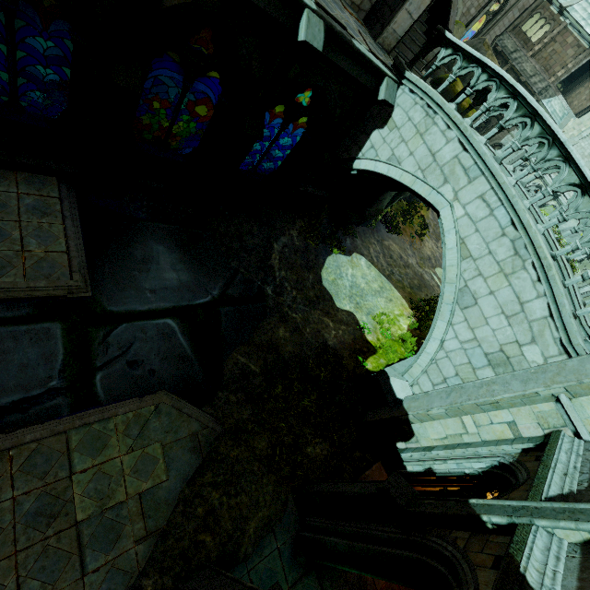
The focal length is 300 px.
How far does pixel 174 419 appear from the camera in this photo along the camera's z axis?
270 inches

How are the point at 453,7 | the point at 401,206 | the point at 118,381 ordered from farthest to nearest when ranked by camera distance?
the point at 401,206
the point at 453,7
the point at 118,381

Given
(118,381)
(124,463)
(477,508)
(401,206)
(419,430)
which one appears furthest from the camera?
(401,206)

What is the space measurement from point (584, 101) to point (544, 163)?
4898 centimetres

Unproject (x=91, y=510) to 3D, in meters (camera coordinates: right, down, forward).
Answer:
(-3.71, 3.93, 5.39)

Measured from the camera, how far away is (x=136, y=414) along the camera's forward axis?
6465mm

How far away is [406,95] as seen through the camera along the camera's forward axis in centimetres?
872

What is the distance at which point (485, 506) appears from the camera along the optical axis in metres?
4.77

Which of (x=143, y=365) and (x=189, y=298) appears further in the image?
(x=189, y=298)

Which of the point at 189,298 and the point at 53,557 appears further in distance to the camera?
the point at 189,298

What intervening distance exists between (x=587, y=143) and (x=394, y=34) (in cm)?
3859

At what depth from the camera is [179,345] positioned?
26.2 ft

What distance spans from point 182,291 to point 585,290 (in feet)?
142

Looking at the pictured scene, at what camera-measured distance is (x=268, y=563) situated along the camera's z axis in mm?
6570

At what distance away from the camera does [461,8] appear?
2595 centimetres

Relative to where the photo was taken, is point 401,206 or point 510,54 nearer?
point 401,206

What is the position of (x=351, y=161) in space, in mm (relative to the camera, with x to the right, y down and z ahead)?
(1965, -4618, 10227)

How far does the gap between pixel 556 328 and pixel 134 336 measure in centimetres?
992

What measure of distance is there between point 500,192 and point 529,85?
1553 inches

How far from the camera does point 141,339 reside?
24.6 ft

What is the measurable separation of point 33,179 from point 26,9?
39.0ft

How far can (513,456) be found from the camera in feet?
21.5

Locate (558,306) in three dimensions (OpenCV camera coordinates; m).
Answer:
(5.74, 0.25, 6.43)
